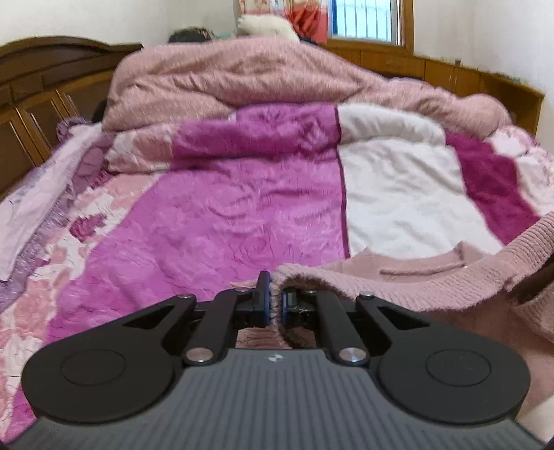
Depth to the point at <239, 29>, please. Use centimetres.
Approximately 193 cm
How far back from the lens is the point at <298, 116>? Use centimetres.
Approximately 60 cm
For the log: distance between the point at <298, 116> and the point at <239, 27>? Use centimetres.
Approximately 203 cm
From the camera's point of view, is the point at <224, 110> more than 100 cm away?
No
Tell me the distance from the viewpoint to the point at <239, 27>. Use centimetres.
Approximately 190 cm
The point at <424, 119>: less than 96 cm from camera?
Yes
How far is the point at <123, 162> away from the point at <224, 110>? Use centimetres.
Approximately 31 cm
